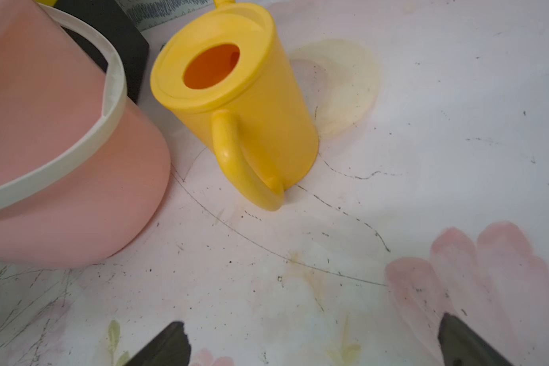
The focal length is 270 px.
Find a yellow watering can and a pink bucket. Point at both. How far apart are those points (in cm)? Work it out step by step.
Yellow watering can: pixel (236, 49), depth: about 18.1 cm
Pink bucket: pixel (50, 175), depth: about 17.0 cm
Gap across the image: about 14.1 cm
Depth gap = 18.1 - 17.0 = 1.1 cm
Total distance = sqrt(gap across the image^2 + depth gap^2) = sqrt(14.1^2 + 1.1^2) = 14.1 cm
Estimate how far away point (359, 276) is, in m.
0.205
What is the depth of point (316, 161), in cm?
26.3
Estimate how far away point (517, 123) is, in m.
0.225
